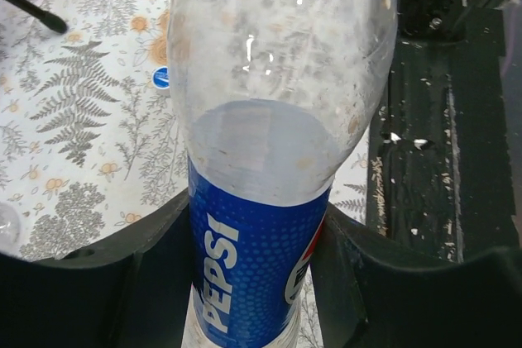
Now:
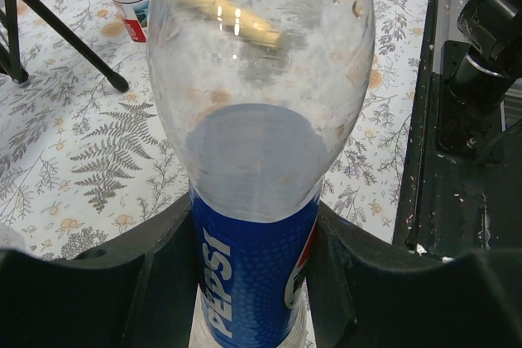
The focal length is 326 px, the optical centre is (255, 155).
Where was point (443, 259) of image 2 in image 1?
[416, 141]
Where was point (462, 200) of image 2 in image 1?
[428, 83]
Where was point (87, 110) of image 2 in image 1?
[29, 61]
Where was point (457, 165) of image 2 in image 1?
[422, 49]
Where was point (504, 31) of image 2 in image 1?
out of view
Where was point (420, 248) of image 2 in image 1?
[394, 136]
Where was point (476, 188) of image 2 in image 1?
[440, 70]
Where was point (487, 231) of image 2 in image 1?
[452, 109]
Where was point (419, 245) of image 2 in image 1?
[392, 134]
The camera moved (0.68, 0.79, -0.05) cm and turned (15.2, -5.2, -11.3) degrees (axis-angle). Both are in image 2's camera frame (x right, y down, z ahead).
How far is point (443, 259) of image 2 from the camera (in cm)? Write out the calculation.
Match in image 1: (416, 141)
Lens distortion: small
Without the rotation = (416, 141) rotated by (-15.2, 5.2, 11.3) degrees = (452, 268)
Shift in x = 452 − 443 = 9 px, too small to triangulate
Depth by eye ≈ 31.1 cm
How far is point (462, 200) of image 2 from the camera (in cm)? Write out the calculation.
Match in image 1: (428, 83)
Lens distortion: small
Without the rotation = (428, 83) rotated by (-15.2, 5.2, 11.3) degrees = (469, 208)
Shift in y = 208 − 200 = 8 px, too small to triangulate
Depth by eye ≈ 34.3 cm
